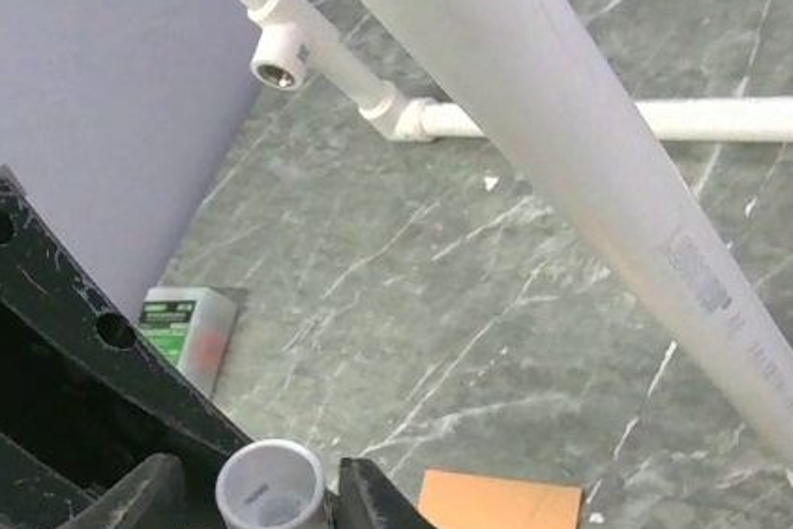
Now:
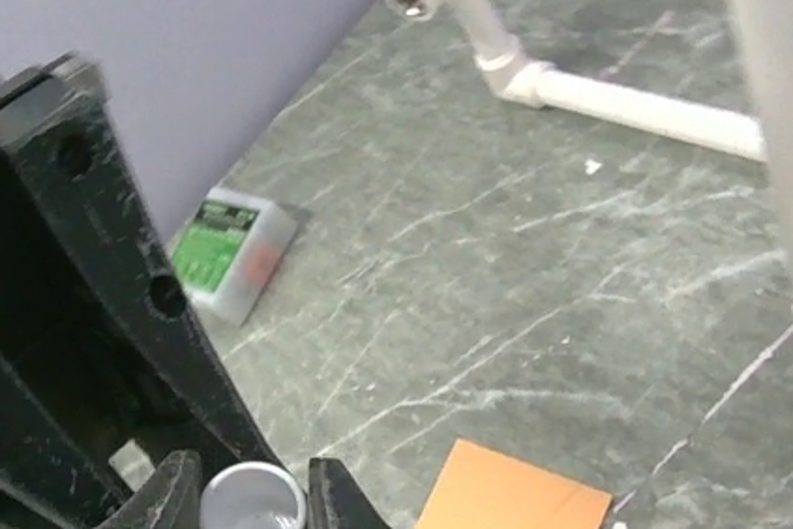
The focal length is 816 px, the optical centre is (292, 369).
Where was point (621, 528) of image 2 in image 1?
[597, 518]
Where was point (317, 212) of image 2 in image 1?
[253, 288]
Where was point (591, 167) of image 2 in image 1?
[490, 183]
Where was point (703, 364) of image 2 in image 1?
[635, 341]
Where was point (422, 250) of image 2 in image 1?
[354, 299]
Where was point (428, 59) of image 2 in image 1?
[322, 122]
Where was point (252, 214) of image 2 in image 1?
[190, 305]
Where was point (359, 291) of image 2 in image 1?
[305, 353]
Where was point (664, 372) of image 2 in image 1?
[601, 357]
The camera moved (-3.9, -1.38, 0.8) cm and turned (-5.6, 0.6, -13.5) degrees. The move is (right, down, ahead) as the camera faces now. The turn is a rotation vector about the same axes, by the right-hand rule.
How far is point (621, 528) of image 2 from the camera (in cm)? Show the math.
In image 1: (597, 518)
Lens distortion: small
Corrected for the turn = (597, 518) rotated by (5.6, -0.6, 13.5) degrees = (549, 501)
Disparity in x = 549 - 621 = -72 px
Pixels from centre = 549 - 292 = 257 px
Depth = (focal length * move right - pixels from centre * move ahead) / disparity = (816 * (-3.9) - 257 * 0.8) / (-72) = (-3182.4 - 205.6) / (-72) = -3388 / (-72) = 47.1 cm
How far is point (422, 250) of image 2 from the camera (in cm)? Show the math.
In image 1: (354, 299)
Lens distortion: small
Corrected for the turn = (354, 299) rotated by (5.6, -0.6, 13.5) degrees = (370, 234)
Disparity in x = 370 - 422 = -52 px
Pixels from centre = 370 - 292 = 78 px
Depth = (focal length * move right - pixels from centre * move ahead) / disparity = (816 * (-3.9) - 78 * 0.8) / (-52) = (-3182.4 - 62.4) / (-52) = -3244.8 / (-52) = 62.4 cm
